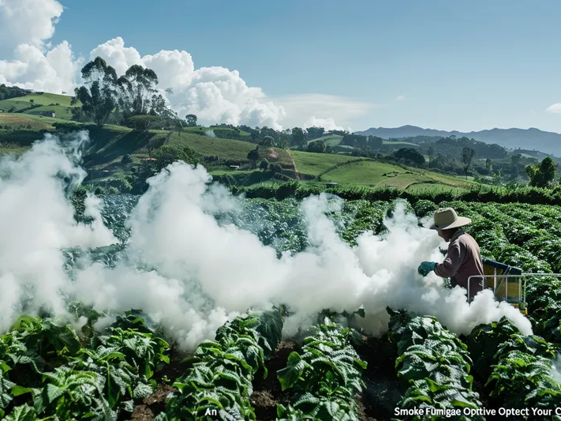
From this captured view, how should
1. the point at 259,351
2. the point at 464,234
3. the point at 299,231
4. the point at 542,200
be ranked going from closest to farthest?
the point at 259,351 → the point at 464,234 → the point at 299,231 → the point at 542,200

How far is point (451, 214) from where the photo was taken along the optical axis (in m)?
7.23

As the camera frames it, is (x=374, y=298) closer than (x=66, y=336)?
No

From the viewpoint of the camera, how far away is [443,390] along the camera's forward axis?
448cm

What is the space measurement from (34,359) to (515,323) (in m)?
6.05

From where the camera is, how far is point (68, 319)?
6330 millimetres

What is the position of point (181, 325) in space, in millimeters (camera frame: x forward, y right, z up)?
(6897, -1462, -1706)

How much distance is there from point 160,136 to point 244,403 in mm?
78673

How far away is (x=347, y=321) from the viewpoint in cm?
742

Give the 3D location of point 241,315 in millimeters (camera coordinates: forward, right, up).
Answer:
(6575, -557, -1479)

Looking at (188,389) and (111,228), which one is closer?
(188,389)

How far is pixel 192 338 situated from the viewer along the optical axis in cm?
670

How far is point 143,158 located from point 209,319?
64770 millimetres

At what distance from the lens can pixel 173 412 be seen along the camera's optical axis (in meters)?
4.16

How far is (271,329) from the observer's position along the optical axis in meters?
6.45

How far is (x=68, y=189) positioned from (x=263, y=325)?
67.0 ft

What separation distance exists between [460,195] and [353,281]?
37763mm

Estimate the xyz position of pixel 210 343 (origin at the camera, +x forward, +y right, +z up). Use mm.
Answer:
(5340, -806, -1519)

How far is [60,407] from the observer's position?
420 centimetres

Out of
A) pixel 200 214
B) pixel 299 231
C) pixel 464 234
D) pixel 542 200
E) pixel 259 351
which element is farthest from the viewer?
pixel 542 200

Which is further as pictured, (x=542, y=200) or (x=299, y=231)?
(x=542, y=200)

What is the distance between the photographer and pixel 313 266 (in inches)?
319

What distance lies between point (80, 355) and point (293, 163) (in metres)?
73.9
